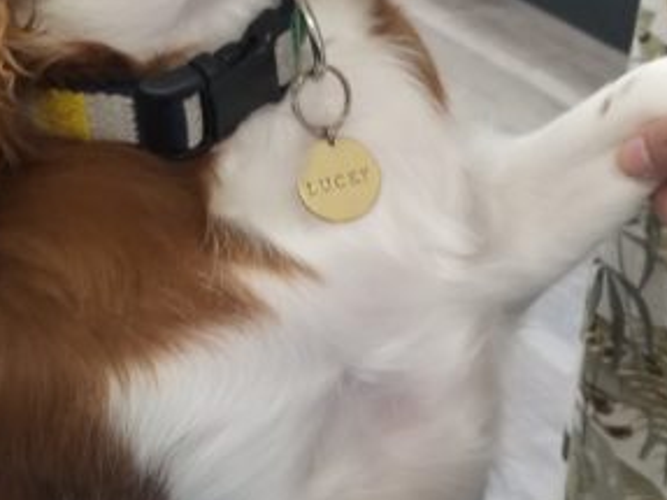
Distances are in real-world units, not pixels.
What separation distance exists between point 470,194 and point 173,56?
0.27m

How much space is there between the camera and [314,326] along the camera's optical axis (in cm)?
107

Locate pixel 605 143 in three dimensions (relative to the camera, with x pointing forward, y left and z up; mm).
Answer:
(1129, -211, 83)

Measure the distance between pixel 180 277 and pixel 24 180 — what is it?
0.45ft

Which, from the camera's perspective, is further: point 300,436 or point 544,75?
point 544,75

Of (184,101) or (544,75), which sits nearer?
(184,101)

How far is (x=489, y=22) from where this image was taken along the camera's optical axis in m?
2.98

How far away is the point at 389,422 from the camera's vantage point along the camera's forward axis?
44.3 inches

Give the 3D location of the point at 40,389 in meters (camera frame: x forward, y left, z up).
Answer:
(1.01, 0.20, -0.10)

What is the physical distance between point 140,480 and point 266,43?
0.33 metres

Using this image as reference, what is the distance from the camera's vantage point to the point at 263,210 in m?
1.07

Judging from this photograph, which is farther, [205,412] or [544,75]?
[544,75]

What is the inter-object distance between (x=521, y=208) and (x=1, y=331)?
0.42 meters

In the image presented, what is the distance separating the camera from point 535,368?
206cm

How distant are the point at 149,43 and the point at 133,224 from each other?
5.4 inches

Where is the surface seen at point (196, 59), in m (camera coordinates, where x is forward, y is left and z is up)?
(1.05, 0.10, 0.14)

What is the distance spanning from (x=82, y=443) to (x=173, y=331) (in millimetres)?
98

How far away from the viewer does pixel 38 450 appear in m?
1.03

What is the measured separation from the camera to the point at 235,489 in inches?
40.2

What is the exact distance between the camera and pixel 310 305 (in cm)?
106

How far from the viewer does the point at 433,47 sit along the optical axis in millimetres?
2889
